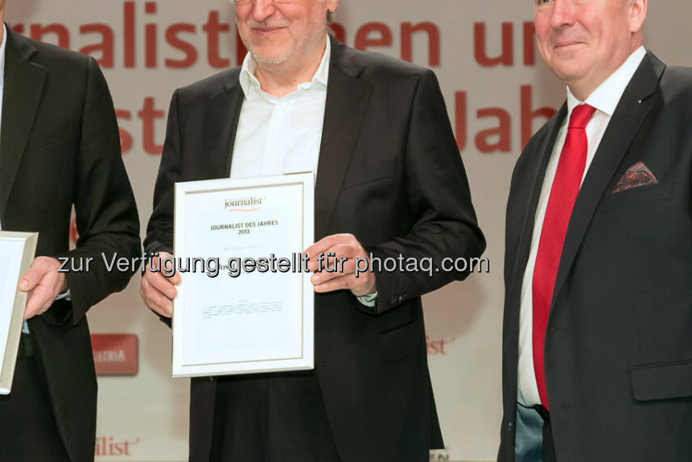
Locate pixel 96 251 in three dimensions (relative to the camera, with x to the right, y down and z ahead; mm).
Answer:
(-565, 47, 2335)

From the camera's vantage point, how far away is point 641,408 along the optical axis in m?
2.06

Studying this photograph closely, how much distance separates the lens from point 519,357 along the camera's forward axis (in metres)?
2.35

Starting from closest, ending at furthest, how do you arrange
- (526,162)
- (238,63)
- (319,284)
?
(319,284) → (526,162) → (238,63)

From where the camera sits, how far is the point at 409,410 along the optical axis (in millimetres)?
2403

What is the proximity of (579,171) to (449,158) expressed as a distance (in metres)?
0.33

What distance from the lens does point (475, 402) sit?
18.4 feet

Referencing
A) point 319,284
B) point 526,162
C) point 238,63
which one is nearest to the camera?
point 319,284

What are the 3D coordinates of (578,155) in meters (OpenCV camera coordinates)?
(0.50, -0.16, 2.28)

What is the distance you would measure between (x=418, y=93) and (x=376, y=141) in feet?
0.52

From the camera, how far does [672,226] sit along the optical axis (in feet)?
6.74

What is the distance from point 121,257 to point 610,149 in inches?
43.5

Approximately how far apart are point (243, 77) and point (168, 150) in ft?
0.89

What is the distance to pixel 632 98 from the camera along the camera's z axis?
2202mm

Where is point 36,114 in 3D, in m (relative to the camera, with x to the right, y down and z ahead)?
(-0.71, -0.27, 2.34)

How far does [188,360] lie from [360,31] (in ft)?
11.7

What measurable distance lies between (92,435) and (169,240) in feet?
1.63

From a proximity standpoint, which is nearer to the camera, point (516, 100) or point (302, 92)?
point (302, 92)

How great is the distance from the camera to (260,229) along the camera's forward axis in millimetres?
2221

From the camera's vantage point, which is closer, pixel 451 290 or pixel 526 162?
pixel 526 162

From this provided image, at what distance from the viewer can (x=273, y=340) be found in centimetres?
219

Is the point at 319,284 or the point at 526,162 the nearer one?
the point at 319,284

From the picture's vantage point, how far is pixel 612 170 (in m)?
2.13
